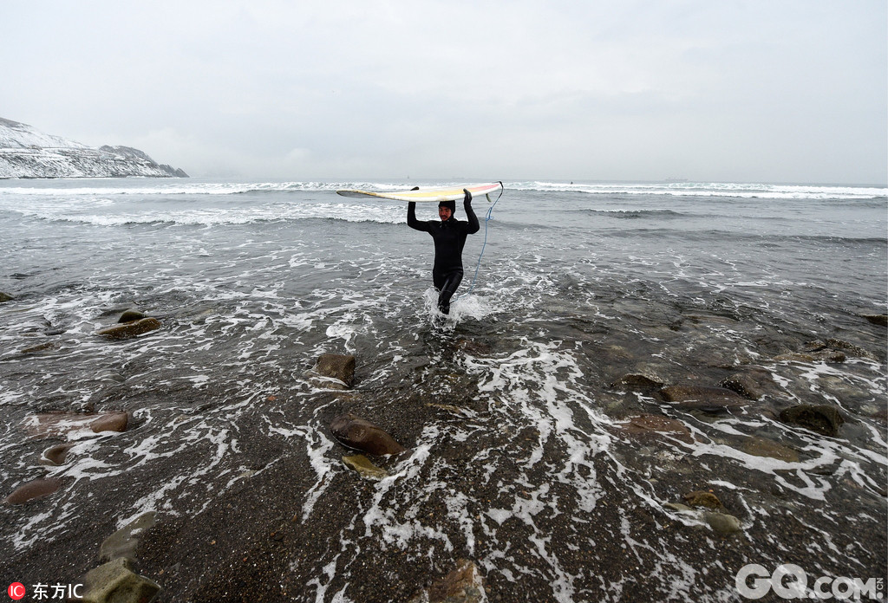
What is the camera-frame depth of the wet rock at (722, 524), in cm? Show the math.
Opposite edges: (704, 519), (741, 526)
True span across the view ≈ 34.0 cm
Apparent span = √((741 − 704)² + (526 − 519)²) = 38 px
Focal length ≈ 360 px
Depth = focal length × true span / apparent span = 360 × 34.0 / 38 = 322.1 cm
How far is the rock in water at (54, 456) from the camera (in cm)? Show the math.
Opposite edges: (39, 462), (72, 444)
True span across the view ≈ 41.9 cm
Apparent span = √((72 − 39)² + (462 − 444)²) = 38 px
Depth = focal length × true span / apparent span = 360 × 41.9 / 38 = 396.9 cm
